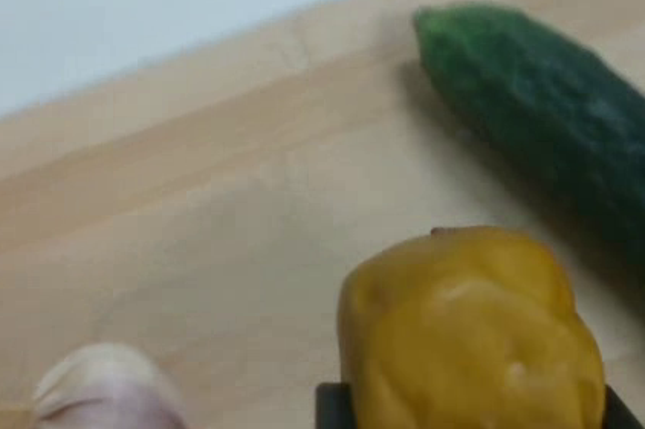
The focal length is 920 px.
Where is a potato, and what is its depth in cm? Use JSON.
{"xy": [476, 393], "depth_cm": 14.8}
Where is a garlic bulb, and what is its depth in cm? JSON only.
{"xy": [112, 422], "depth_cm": 25.0}
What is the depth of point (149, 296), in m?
0.297
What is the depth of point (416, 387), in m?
0.150
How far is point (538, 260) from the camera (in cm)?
16.8
